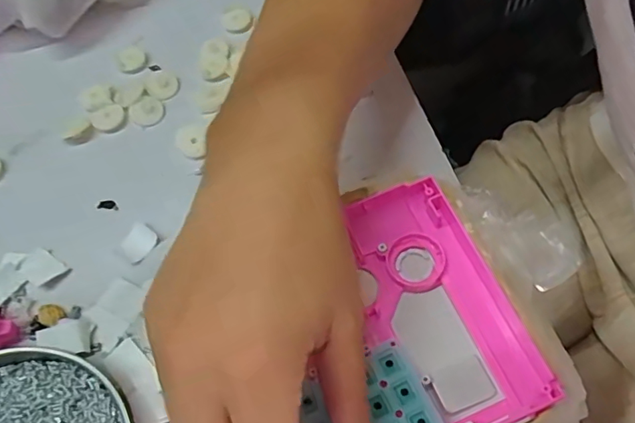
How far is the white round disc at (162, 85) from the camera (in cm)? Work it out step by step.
Opposite edges: (144, 85), (180, 85)
Physical span ~ 2.6 cm
Apparent span = 180 - 144 = 36 px
Focal length ~ 520 px
Depth = focal length * physical span / apparent span = 520 * 2.6 / 36 = 37.6 cm
